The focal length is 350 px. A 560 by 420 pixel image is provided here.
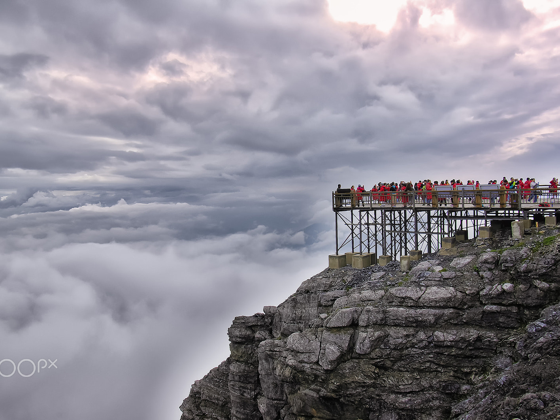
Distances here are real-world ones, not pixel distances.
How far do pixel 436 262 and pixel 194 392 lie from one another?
92.9 feet

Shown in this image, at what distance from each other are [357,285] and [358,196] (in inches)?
402

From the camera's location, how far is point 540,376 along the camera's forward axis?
16441mm

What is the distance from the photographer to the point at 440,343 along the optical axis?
68.8 feet

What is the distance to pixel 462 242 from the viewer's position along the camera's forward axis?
32.2 meters

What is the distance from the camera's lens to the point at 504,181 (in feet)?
108

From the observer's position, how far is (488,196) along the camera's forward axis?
29.8 metres

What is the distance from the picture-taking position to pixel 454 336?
2086cm

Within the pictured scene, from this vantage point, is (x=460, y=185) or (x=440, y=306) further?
(x=460, y=185)

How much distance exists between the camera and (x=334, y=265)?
114 ft

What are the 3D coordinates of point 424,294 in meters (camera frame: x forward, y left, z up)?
(22.99, -9.38, -5.49)

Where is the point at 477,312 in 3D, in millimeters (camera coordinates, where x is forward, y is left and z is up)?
(21535, -11983, -6232)

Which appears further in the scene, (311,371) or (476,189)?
(476,189)

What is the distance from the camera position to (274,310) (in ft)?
118

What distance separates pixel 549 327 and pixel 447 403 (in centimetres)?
678

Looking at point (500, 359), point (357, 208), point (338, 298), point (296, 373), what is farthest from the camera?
point (357, 208)

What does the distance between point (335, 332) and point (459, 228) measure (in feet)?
60.3

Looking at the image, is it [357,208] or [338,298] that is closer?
[338,298]

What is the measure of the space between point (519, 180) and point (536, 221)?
5.19 m

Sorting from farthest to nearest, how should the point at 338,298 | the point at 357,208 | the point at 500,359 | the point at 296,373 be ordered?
the point at 357,208, the point at 338,298, the point at 296,373, the point at 500,359

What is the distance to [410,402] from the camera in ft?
66.8

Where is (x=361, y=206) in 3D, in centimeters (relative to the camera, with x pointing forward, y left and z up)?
(3610, -832, 31)

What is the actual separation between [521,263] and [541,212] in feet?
32.4
